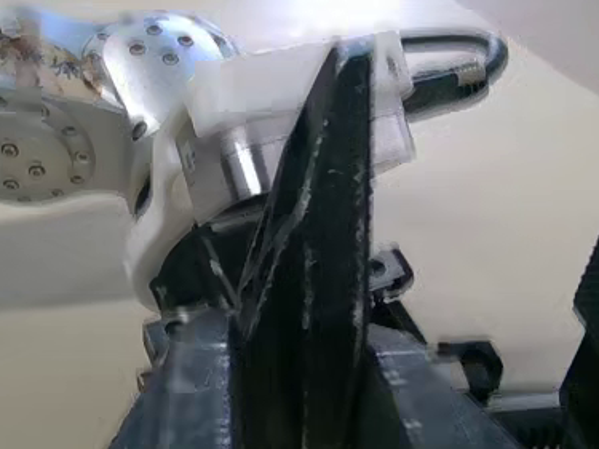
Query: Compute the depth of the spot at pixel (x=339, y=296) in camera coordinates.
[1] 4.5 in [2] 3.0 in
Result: 2
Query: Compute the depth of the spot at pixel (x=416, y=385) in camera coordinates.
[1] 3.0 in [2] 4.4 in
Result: 1
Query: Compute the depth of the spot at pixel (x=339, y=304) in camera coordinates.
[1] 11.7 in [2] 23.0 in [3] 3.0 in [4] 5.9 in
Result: 3
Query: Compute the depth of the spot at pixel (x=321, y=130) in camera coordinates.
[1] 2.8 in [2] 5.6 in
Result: 1
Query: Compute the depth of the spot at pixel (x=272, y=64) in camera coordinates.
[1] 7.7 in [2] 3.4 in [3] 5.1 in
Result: 3
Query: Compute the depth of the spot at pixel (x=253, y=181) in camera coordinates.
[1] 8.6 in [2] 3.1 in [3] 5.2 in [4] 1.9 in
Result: 3
